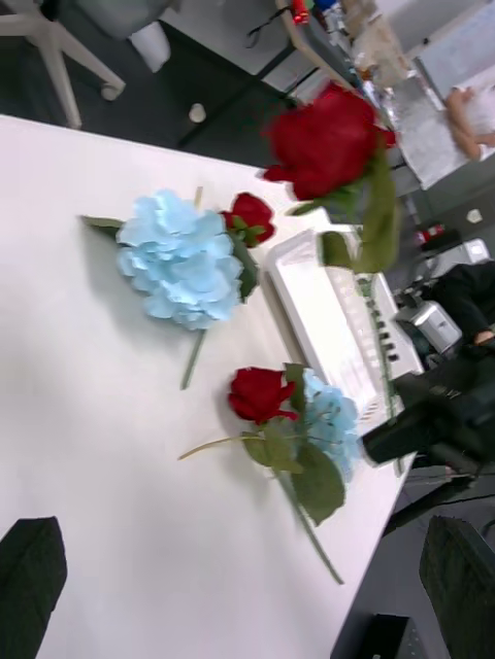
1. To make the blue flower at pixel (x=183, y=264) bump the red flower at pixel (x=260, y=396) by a sideways shove, should the shove go rightward or leftward, as the camera sees it?
Rightward
2. At the same distance, could all of the red rose at pixel (x=255, y=218) be captured in a frame sized to just contain the blue flower at pixel (x=183, y=264)?
Yes
3. In a copy of this image mirrored top-to-bottom, is the blue flower at pixel (x=183, y=264) to the right or left of the red flower at pixel (x=260, y=396)?
Left
4. Viewed upside down, would the stem at pixel (x=186, y=381) look higher in the photo than the red rose at pixel (x=255, y=218)?
Yes
